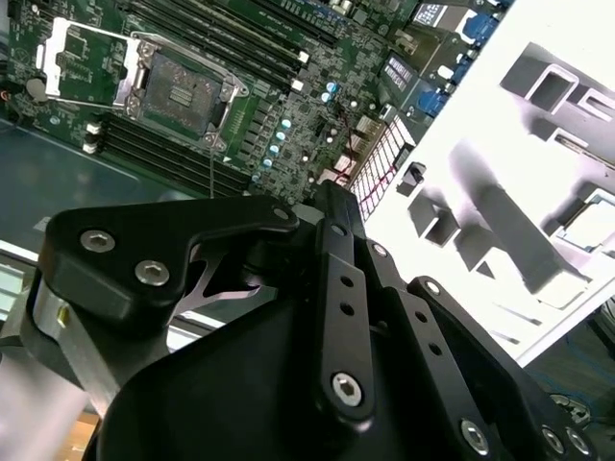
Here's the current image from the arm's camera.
### For this image, determine the depth of the surface at (198,31). Give it in mm. Reply in plain English.
Depth: 301 millimetres.

### Depth estimate for the surface at (358,144), please. Give it in mm. Reply in plain English.
Looks like 329 millimetres.

### How far is the black square socket at (184,91) away from the surface at (160,279) in mm? Reply in plain English.
~292 millimetres

### Is the surface at (223,143) set back farther from the camera than the surface at (94,265)? Write 1 for yes and 0 for no.
1

### Pick the nearer of the black square socket at (184,91) and the surface at (399,436). Reply in plain English.
Closer: the surface at (399,436)

